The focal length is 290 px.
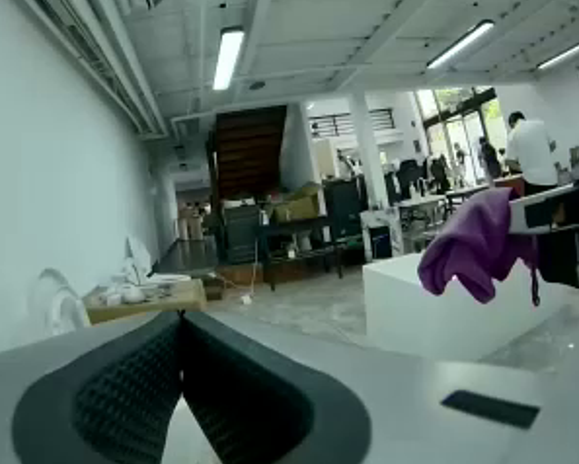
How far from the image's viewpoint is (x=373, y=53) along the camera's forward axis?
3.487 m

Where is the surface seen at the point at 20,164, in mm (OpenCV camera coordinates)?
(-1308, -290, 1041)

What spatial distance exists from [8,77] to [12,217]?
743 mm

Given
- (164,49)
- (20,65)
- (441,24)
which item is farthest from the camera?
(441,24)

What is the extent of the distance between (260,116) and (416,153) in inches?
121.28

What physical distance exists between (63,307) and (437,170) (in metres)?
6.007

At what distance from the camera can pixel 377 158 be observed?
4.764m

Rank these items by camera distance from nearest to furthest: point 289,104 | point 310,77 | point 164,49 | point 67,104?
point 67,104
point 164,49
point 310,77
point 289,104

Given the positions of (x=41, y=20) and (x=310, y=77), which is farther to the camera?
(x=310, y=77)

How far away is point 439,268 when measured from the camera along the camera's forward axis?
297 mm

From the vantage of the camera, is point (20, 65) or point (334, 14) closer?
point (20, 65)

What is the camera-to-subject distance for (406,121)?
565.2cm

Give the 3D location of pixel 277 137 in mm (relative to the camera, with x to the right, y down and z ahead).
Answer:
(-154, -1671, 5240)

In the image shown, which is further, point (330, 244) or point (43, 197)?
point (330, 244)

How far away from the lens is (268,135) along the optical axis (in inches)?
201.66

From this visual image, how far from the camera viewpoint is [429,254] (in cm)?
30.0

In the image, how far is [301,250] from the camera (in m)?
4.575

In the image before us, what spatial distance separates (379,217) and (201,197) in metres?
2.938

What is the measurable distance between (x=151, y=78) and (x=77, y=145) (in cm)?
173.6

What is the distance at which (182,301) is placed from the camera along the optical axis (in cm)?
165.4

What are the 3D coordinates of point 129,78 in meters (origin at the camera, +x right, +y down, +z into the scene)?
(-1.465, -1.467, 2.302)

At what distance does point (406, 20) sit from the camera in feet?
9.218

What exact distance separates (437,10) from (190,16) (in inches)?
116.70
